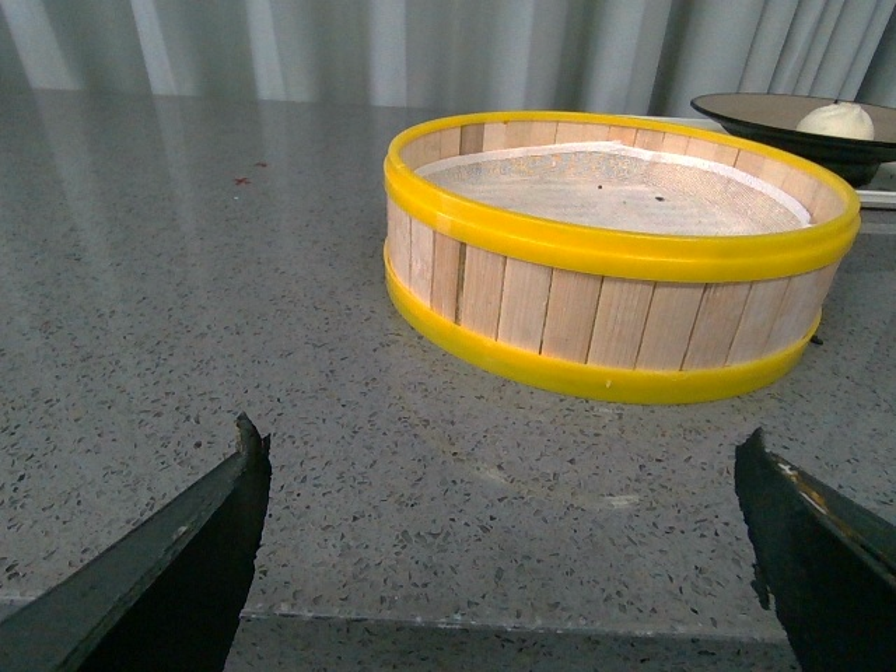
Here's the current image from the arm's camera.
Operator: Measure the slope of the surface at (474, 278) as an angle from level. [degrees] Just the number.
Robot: 88
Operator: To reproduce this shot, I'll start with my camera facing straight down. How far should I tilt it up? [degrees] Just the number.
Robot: 58
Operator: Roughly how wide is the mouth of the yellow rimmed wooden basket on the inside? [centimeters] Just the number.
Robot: 21.4
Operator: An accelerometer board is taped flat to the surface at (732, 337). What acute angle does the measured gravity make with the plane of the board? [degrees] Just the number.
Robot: 2
